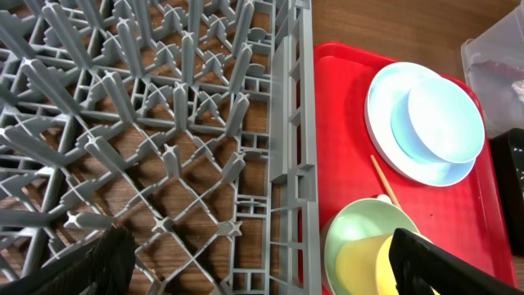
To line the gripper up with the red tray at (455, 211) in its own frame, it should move 26.4 centimeters to the right and 16.4 centimeters down.
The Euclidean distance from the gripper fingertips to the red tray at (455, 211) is 37.8 centimeters.
